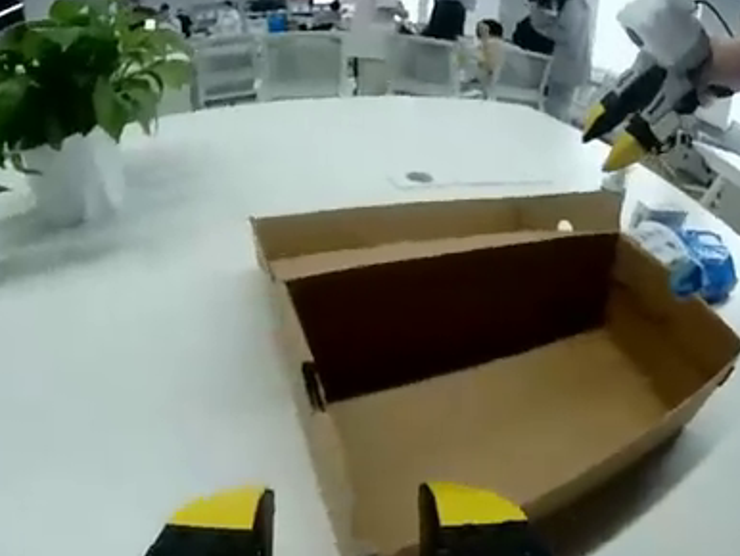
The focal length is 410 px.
Operator: Judge whether the green potted plant located at (60, 87) lies more than 700 millimetres away from the camera. Answer yes or no.
Robot: no
Operator: the brown cardboard shoe box located at (501, 370) further than 120 millimetres from cam
Answer yes or no.
Robot: yes
Operator: I'd like the distance from the camera to the spot at pixel (380, 324). Measure in millimetres.
Robot: 256 millimetres
Operator: how far away is the white round desk located at (50, 386) from the camera in this shot
Measure in millimetres.
Robot: 239 millimetres
Operator: Please estimate how far the spot at pixel (161, 347) lies from the spot at pixel (587, 89). Measure in millimetres.
Robot: 3367 millimetres
Operator: How much distance separates the camera from the blue-and-white soft tissue pack located at (681, 255)? Measure in millimetres.
Robot: 330 millimetres
Operator: Tell me by how much the spot at pixel (495, 50) is farther from the camera than the spot at pixel (161, 347). Measure in millimetres.
Robot: 2166 millimetres
Operator: Q: distance between the green potted plant located at (60, 87) and the white round desk located at (50, 386)? Measure in millimetres.
Robot: 319 millimetres
